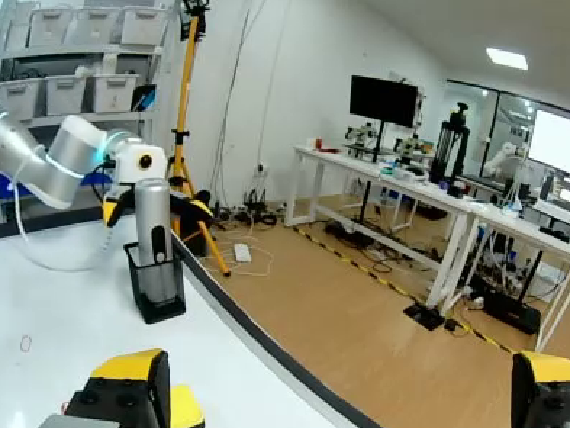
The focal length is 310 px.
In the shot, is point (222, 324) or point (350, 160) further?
point (350, 160)

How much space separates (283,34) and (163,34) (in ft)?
4.958

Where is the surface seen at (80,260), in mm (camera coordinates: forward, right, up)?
(518, -424, -87)

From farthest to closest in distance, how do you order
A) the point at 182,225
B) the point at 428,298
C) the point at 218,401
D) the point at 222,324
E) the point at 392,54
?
the point at 392,54
the point at 182,225
the point at 428,298
the point at 222,324
the point at 218,401

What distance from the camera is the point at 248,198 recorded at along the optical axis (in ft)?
10.312

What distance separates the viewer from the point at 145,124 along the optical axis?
6.600 feet

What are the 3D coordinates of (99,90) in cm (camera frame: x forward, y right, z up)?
(145.9, -112.8, 71.4)

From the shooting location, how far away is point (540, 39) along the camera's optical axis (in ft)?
7.139

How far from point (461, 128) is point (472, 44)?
4.624 feet

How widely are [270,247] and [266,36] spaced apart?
1.975 m

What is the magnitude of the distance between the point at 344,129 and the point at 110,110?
111.70 inches

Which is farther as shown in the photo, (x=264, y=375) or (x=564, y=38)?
(x=564, y=38)

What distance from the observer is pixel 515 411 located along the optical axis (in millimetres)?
58

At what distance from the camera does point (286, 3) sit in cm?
257.7

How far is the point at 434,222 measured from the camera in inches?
141.46

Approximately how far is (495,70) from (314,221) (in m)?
4.253

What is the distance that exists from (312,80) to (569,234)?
2863 mm

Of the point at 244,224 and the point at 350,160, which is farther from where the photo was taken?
the point at 244,224

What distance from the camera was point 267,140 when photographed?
3056 millimetres

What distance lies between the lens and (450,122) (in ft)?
11.719

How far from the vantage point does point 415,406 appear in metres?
1.058

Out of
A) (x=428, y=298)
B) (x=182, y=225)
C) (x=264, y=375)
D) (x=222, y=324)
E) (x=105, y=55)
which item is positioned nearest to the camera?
(x=264, y=375)

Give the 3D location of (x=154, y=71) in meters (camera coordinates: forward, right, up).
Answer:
(1.881, -0.971, 0.998)
